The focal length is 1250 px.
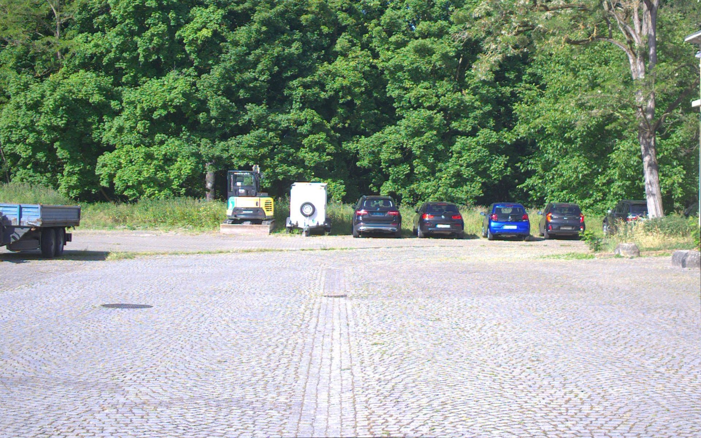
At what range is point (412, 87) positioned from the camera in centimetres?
6210

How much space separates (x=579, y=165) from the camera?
58.3 meters

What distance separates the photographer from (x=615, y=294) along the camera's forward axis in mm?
20216

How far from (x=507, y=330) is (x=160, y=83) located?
156ft

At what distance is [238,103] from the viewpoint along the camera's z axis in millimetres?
59944

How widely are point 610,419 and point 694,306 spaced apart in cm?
972

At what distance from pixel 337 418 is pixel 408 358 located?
3.53 metres

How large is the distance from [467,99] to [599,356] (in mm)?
48673

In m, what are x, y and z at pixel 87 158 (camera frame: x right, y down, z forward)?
(-12.73, -2.73, 61.02)

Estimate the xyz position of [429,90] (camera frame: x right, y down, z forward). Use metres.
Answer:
(3.95, -5.99, 60.99)

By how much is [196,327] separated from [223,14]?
4722cm

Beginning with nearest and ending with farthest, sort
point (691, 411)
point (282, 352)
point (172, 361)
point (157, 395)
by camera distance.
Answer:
point (691, 411), point (157, 395), point (172, 361), point (282, 352)

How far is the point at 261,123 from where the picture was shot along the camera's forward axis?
6308 cm

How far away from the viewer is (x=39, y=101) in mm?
60142

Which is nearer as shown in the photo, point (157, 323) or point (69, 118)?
point (157, 323)

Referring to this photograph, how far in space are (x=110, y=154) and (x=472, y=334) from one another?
5202 cm

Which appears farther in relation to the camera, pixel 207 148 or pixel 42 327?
pixel 207 148

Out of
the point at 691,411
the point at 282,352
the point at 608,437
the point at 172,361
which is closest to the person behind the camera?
the point at 608,437

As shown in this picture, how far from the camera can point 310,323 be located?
1619 centimetres

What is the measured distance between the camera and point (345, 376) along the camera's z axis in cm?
1135

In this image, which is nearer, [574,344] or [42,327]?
[574,344]

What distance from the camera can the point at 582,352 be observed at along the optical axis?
12.6 m

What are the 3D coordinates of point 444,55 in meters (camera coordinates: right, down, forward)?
(4.68, -7.67, 60.82)
